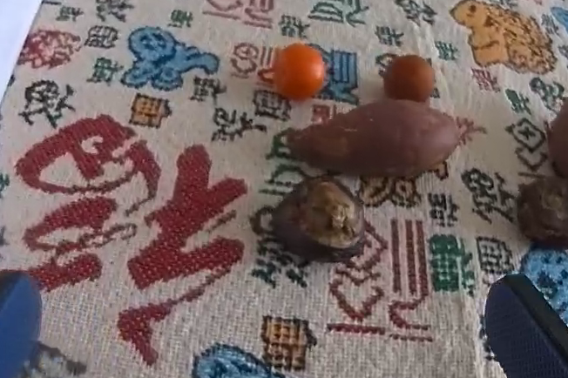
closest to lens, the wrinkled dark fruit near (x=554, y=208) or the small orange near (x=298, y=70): The wrinkled dark fruit
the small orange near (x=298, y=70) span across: 1.2 in
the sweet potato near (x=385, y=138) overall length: 3.5 in
